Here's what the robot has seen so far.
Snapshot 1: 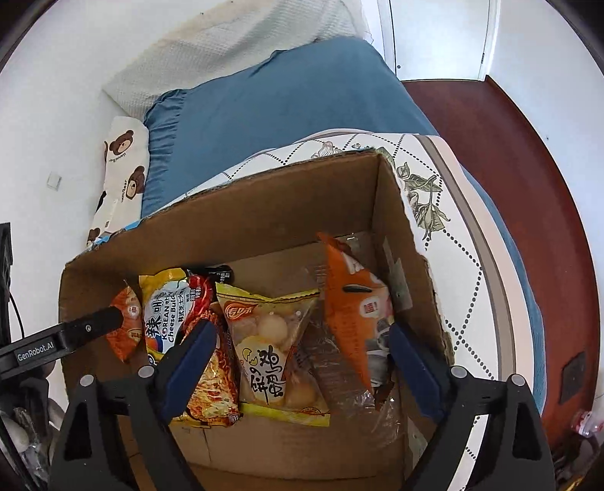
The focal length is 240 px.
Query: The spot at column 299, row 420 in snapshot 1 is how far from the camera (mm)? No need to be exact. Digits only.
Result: 155
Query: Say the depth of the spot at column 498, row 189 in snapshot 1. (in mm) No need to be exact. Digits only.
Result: 893
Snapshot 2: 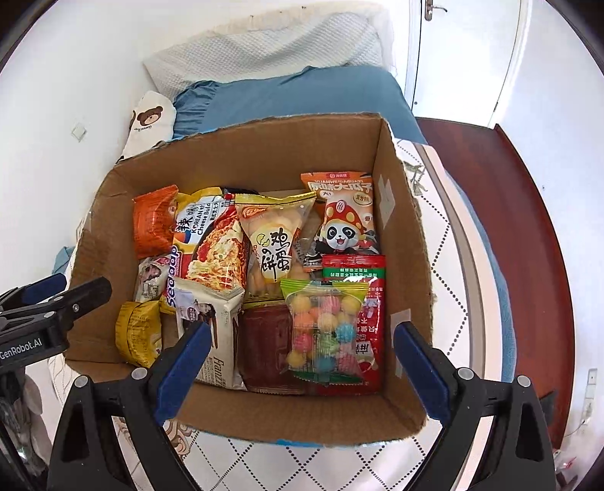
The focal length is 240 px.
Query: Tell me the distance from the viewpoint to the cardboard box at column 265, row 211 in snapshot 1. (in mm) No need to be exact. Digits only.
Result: 153
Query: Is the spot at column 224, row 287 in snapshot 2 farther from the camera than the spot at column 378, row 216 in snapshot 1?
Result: Yes
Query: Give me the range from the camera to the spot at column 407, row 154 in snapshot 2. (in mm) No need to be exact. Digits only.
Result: 303
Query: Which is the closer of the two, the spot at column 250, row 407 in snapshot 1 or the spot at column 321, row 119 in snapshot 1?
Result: spot at column 250, row 407 in snapshot 1
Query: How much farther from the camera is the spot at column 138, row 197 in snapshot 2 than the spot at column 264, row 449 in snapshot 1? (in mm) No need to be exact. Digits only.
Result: 105
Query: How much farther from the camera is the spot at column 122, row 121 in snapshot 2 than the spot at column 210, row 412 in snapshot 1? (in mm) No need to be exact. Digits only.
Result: 782
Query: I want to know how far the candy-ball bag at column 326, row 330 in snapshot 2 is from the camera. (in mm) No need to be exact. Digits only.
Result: 193
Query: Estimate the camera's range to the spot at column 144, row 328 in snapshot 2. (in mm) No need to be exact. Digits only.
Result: 216
